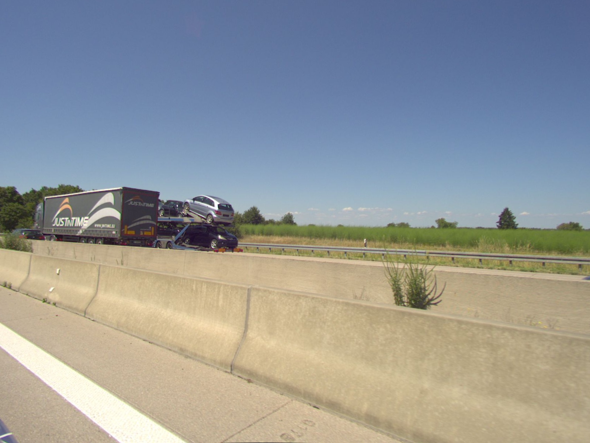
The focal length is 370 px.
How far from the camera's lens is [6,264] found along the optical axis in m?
9.07

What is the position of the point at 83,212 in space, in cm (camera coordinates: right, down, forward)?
(-1523, -63, 2526)

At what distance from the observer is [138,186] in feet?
67.9

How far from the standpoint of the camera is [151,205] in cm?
2089

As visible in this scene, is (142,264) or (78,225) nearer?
(142,264)

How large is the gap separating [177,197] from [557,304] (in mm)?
20980

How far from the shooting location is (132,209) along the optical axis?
20.9 metres

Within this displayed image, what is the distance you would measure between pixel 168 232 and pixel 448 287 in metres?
19.6

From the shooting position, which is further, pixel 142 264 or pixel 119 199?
pixel 119 199

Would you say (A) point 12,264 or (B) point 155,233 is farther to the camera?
(B) point 155,233

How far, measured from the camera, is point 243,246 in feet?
73.7

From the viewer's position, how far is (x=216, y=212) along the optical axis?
76.8ft

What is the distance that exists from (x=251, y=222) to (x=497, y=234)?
910 inches

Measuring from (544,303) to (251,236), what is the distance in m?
19.8

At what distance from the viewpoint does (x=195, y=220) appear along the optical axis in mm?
24322

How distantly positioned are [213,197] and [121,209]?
18.8 ft

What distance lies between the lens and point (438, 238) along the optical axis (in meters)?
31.2

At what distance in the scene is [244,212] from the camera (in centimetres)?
2276

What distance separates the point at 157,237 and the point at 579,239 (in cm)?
3158

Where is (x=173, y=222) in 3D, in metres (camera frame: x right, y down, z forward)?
(-7.58, 0.06, 22.25)

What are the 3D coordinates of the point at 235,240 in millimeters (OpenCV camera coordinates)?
(-3722, 1177, 22717)

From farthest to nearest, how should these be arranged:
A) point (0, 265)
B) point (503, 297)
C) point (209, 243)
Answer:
1. point (209, 243)
2. point (0, 265)
3. point (503, 297)

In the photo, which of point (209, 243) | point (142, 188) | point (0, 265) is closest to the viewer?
point (0, 265)
